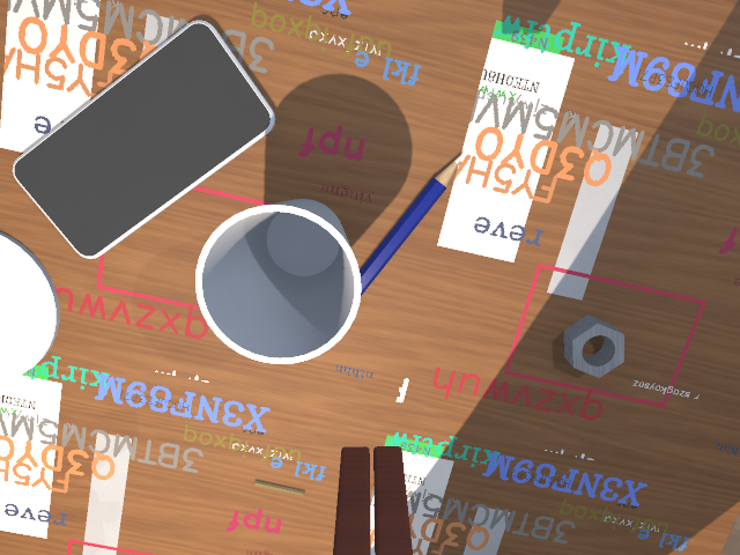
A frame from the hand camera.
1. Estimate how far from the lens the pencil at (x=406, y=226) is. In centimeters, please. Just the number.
34.4
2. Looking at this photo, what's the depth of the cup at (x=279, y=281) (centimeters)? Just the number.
33.9
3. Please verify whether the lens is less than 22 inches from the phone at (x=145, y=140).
yes
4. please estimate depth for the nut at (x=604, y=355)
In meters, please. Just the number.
0.369
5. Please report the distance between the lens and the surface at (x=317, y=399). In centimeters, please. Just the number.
38.4
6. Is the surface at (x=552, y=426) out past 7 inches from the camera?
yes
